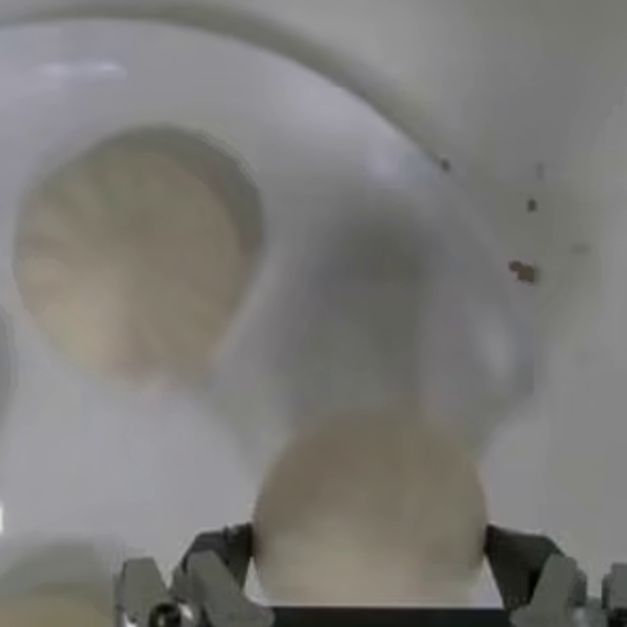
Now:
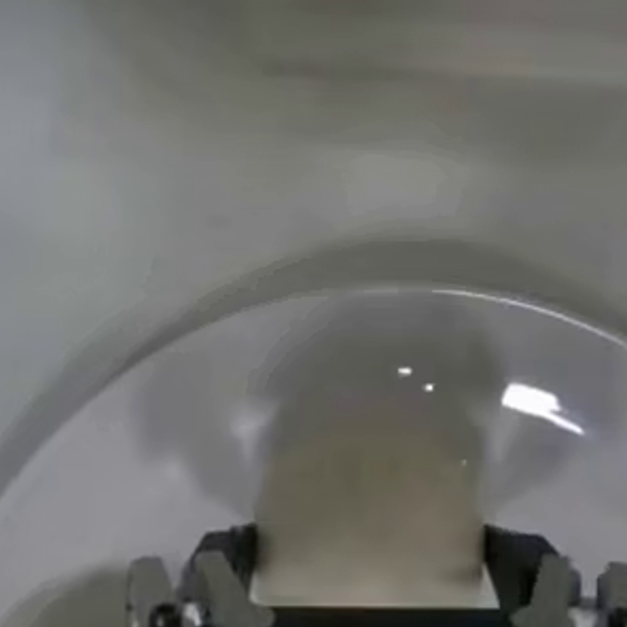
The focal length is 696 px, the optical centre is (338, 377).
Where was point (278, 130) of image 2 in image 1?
out of view
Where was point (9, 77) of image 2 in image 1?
out of view
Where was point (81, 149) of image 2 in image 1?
out of view
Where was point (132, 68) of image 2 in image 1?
out of view
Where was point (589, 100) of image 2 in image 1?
out of view
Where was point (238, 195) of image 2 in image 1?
out of view
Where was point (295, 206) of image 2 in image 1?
out of view
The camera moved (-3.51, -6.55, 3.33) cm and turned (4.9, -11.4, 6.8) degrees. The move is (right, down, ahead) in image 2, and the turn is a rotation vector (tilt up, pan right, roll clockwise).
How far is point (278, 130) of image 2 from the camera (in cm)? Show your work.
Match in image 1: out of view, so can't triangulate
Depth by eye ≈ 25.6 cm
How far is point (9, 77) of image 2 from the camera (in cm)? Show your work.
Match in image 1: out of view, so can't triangulate
Depth by eye ≈ 25.2 cm
